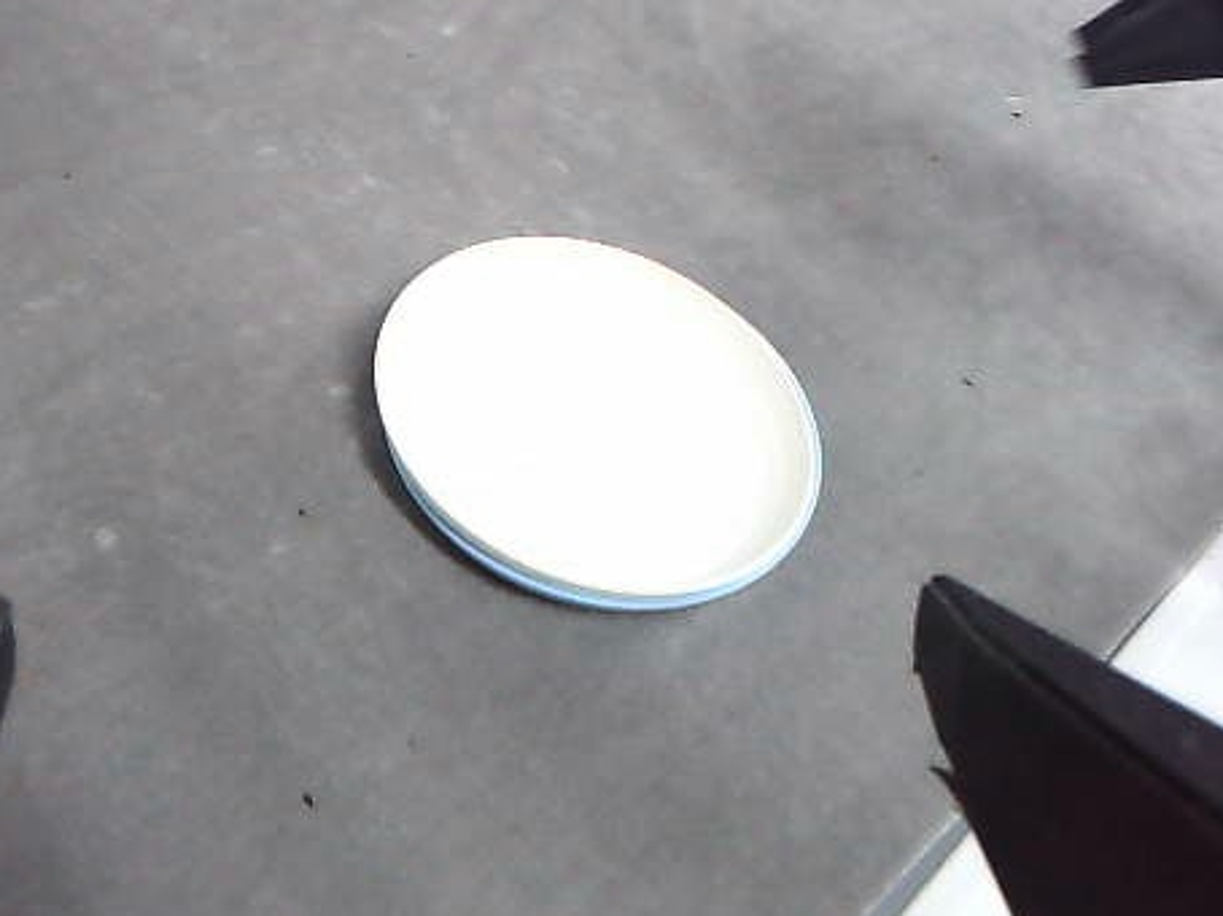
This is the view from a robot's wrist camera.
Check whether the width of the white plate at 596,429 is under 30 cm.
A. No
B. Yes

B

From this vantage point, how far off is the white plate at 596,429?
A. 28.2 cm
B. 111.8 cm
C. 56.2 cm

C

